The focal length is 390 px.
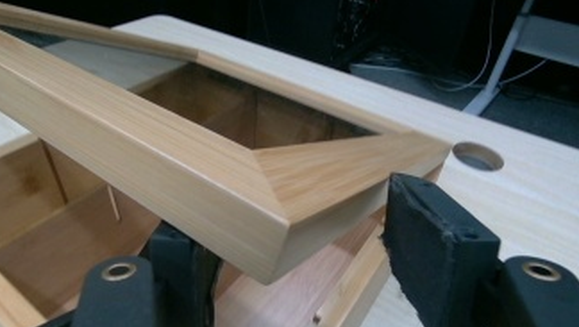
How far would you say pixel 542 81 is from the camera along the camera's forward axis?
206.0 cm

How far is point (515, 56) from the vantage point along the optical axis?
1969 millimetres

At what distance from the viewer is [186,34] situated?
0.603 m

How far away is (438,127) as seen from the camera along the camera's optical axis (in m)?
0.441

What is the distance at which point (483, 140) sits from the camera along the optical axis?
0.427 m

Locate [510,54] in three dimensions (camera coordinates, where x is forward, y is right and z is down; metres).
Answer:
(1.746, 0.962, -0.475)

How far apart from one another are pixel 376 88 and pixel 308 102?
0.755ft

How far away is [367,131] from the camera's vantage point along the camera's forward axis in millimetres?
282

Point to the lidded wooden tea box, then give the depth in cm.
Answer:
(190, 168), 7.5 cm

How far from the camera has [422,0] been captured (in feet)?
6.449

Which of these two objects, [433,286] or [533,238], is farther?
[533,238]

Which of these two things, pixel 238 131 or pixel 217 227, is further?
pixel 238 131

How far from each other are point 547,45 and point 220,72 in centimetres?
183.1

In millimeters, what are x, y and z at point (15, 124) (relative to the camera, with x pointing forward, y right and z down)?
(378, -276, -40)

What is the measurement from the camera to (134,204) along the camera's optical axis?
0.243m

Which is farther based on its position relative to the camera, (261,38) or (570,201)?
(261,38)

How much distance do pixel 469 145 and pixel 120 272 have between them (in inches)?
16.66

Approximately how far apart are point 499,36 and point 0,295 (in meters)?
2.240
